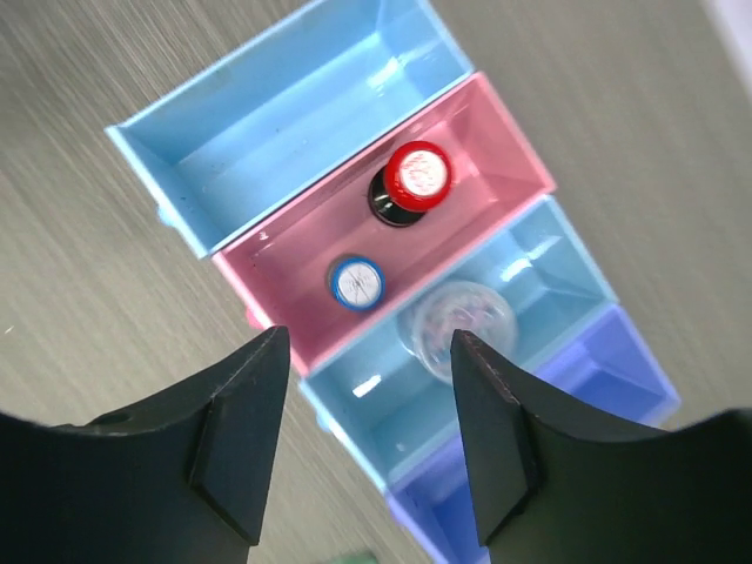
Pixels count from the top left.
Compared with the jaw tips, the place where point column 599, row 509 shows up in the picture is lower.
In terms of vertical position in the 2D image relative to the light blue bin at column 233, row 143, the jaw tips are further down.
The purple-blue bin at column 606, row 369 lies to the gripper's right.
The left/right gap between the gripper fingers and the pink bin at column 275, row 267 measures 6.3 cm to the left.
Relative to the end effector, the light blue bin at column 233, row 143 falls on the left.
